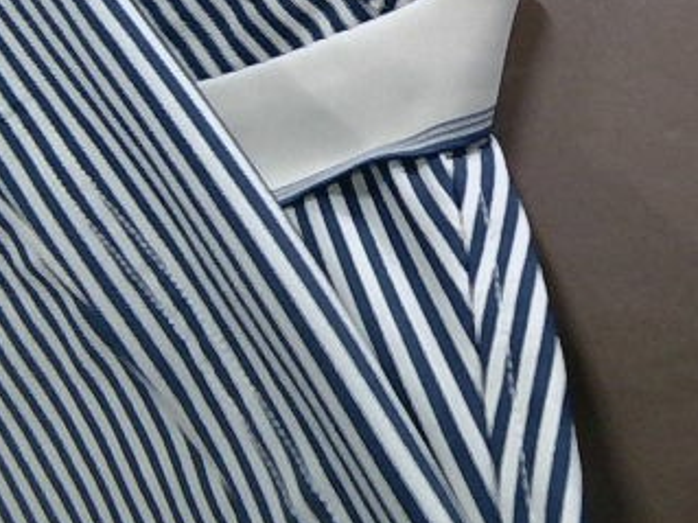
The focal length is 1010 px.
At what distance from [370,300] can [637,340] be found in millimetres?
59

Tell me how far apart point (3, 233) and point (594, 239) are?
13.2 centimetres

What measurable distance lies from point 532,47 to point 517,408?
0.09m

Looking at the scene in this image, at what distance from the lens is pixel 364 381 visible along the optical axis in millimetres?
198

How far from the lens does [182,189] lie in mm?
219

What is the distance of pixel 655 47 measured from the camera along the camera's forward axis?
8.74 inches

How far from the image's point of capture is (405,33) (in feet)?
0.77

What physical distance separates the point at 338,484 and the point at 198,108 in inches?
3.34

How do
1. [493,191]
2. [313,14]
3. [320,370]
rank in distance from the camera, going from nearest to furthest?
[320,370], [493,191], [313,14]

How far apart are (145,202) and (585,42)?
10.5 centimetres

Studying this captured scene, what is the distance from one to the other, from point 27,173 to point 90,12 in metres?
0.04

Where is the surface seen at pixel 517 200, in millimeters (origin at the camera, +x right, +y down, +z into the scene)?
(38, -14, 224)

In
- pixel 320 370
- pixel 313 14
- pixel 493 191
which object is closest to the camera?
pixel 320 370

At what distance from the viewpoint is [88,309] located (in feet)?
0.75

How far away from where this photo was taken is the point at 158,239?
0.724 ft

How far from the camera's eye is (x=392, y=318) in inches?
8.59

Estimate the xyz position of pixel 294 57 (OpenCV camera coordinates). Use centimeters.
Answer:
(-1.3, -4.9, 24.4)

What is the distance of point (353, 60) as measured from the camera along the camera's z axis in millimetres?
238

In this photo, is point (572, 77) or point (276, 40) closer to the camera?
point (572, 77)

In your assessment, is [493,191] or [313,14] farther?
[313,14]

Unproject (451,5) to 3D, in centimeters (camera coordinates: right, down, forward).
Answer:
(2.4, -5.9, 23.1)

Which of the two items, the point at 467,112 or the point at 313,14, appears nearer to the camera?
the point at 467,112

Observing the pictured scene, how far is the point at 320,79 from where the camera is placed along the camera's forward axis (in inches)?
9.45
